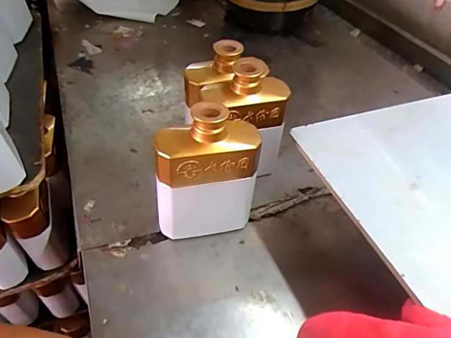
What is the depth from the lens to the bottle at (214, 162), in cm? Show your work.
Edge pixels: (207, 102), (207, 235)
Physical size across the view ≈ 15.4 cm
Size in the image = 235 - 102 = 133 px
Focal length ≈ 370 px
Distance from the camera = focal length * physical size / size in the image = 370 * 15.4 / 133 = 42.8 cm
